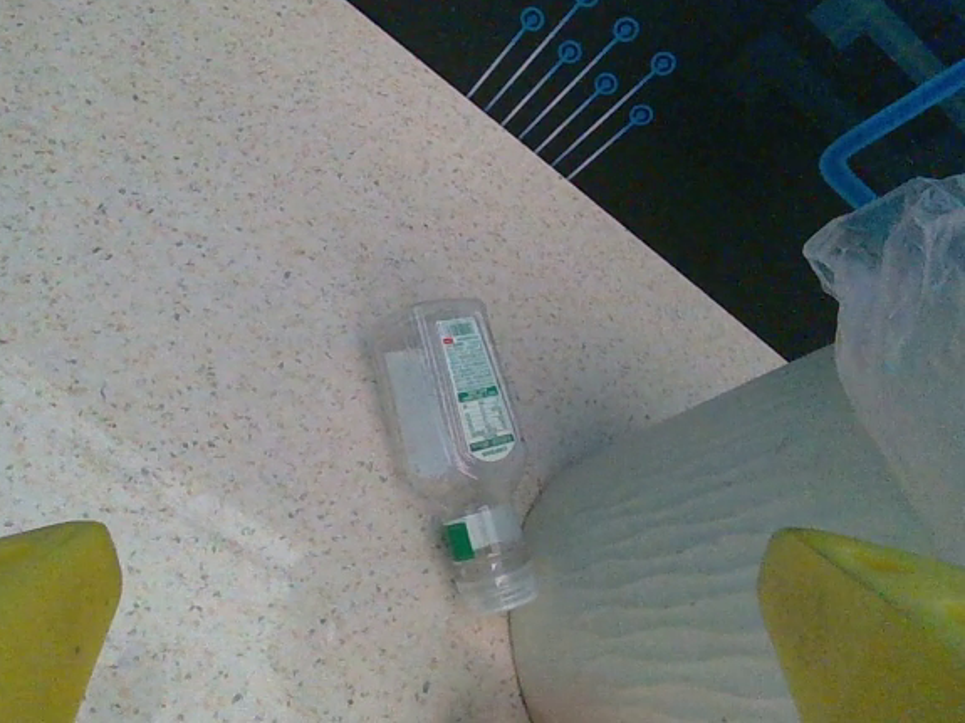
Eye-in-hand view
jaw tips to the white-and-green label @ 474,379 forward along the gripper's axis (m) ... 0.22
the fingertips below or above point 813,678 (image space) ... above
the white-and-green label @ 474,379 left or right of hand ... right
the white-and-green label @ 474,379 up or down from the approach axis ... down
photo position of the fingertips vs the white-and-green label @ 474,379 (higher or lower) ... lower
